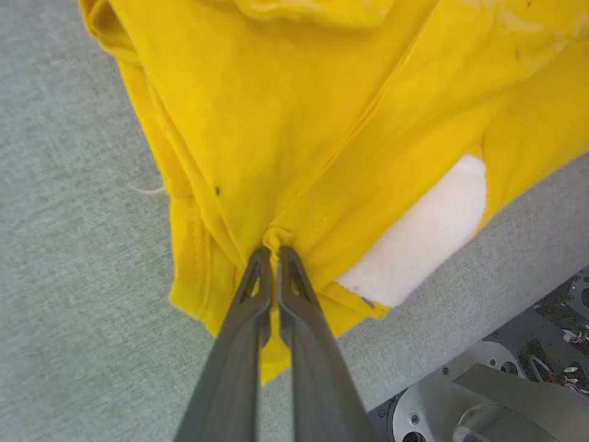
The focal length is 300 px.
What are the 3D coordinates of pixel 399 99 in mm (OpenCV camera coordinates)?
(33, -39, 96)

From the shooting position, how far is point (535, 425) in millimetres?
244

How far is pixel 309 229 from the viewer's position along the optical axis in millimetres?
100

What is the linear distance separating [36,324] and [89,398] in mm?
29

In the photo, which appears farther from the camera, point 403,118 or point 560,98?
point 560,98

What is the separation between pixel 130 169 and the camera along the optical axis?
0.312ft

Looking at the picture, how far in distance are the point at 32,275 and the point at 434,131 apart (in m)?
0.14

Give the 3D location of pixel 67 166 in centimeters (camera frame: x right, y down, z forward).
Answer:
(-7.1, -1.7, 9.1)

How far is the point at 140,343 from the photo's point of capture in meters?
0.10

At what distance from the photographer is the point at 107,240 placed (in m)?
0.09

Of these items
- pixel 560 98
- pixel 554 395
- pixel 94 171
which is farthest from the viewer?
pixel 554 395

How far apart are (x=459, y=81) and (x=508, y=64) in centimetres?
2.5

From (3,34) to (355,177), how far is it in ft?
0.40

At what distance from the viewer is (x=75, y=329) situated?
0.09 meters

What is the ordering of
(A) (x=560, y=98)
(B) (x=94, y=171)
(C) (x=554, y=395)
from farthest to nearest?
(C) (x=554, y=395) → (A) (x=560, y=98) → (B) (x=94, y=171)

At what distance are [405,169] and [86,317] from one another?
11.5 cm

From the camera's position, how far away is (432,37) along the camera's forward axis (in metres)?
0.10

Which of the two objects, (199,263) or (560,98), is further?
(560,98)

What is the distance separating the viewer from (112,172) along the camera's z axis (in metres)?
0.09

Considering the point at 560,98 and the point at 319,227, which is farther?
the point at 560,98

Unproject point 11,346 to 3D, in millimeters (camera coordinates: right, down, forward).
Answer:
(-88, 39, 89)

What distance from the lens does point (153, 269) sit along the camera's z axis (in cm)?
9.8
